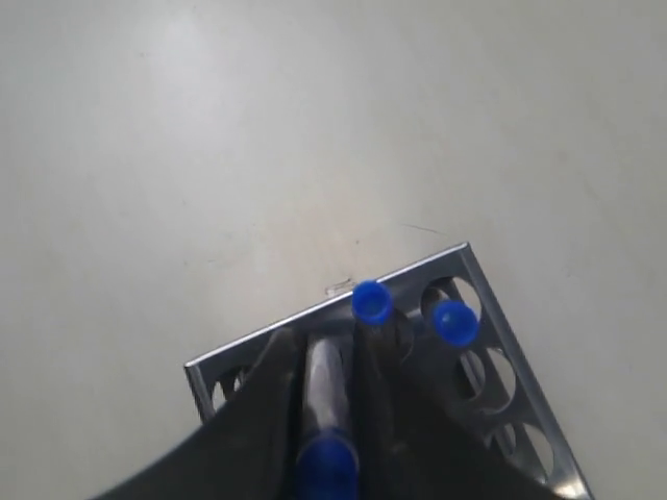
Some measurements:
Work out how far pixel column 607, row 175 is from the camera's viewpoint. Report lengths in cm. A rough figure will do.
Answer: 28 cm
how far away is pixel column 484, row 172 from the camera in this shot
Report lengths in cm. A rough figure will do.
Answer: 28 cm
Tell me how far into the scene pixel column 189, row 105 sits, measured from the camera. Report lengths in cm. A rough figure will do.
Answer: 29 cm
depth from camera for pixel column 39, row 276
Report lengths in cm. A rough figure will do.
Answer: 27 cm
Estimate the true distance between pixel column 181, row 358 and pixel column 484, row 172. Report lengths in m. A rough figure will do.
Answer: 0.19 m
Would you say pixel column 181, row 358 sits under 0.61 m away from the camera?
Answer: yes
